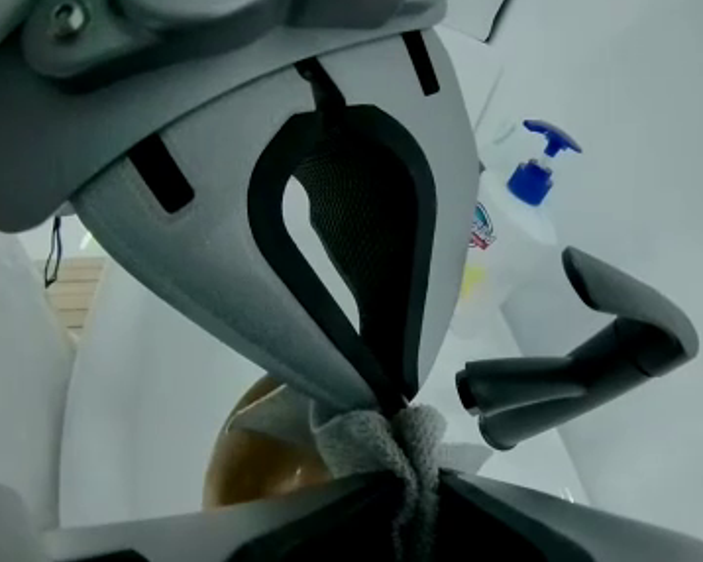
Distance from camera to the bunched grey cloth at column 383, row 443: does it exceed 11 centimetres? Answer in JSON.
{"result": false}
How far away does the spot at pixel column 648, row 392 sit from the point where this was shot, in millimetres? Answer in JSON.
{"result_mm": 152}
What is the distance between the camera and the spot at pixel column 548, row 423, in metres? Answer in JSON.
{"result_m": 0.163}
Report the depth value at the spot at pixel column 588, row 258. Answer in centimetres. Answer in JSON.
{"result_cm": 9.3}
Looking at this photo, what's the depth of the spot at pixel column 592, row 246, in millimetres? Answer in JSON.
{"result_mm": 222}
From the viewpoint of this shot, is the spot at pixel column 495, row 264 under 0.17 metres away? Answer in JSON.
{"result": false}
